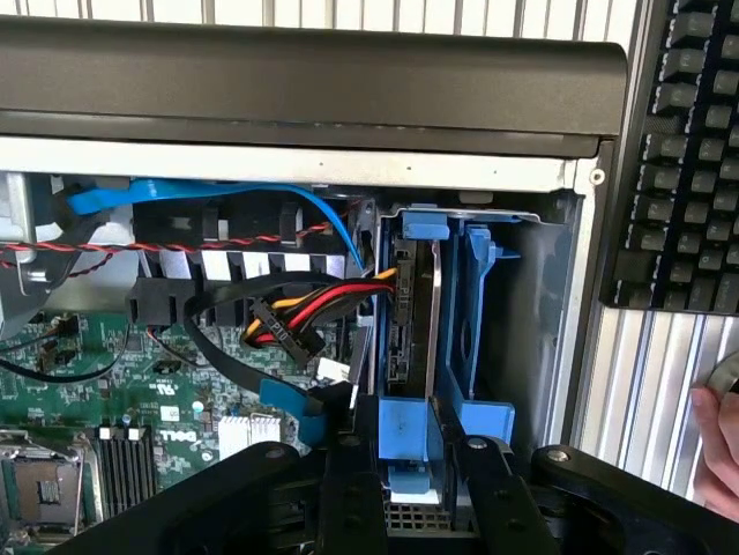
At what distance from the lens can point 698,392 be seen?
1.139 ft

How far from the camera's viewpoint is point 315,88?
0.460 feet

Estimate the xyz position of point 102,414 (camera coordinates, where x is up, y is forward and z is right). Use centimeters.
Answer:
(-9.7, 33.1, -19.6)

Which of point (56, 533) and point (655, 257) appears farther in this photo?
point (56, 533)

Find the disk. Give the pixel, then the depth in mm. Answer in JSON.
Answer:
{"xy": [407, 439], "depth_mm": 182}

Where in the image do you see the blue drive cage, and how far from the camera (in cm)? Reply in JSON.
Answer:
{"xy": [475, 333], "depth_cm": 20.0}

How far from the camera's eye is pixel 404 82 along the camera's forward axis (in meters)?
0.140

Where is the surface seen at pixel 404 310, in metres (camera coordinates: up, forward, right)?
(-0.010, 0.164, 0.013)

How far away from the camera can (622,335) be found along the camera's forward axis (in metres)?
0.340

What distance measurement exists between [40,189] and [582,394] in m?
0.361

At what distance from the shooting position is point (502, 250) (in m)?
0.202

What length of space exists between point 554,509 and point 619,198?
26.7 cm

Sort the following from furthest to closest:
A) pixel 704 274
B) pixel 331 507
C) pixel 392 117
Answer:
1. pixel 704 274
2. pixel 392 117
3. pixel 331 507

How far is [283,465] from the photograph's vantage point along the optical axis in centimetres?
9.5

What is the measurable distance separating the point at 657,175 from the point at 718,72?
6.5 cm

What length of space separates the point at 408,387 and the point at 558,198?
91mm

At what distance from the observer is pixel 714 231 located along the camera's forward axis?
0.283m

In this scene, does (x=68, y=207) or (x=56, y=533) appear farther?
(x=56, y=533)

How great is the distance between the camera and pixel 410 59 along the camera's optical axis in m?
0.140
